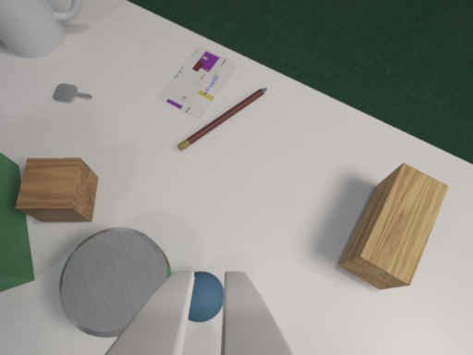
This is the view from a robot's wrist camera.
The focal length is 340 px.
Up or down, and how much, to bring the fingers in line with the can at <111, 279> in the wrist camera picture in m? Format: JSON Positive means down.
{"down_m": 0.095}
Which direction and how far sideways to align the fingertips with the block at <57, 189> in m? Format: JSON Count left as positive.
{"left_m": 0.139}
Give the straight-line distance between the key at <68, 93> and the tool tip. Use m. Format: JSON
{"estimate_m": 0.325}
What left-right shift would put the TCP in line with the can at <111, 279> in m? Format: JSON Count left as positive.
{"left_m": 0.089}
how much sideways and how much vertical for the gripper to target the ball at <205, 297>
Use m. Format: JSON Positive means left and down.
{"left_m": 0.014, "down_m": 0.103}
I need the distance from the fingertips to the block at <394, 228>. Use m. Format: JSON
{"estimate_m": 0.199}
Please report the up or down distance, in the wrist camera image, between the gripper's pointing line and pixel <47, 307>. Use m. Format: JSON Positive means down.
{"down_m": 0.133}
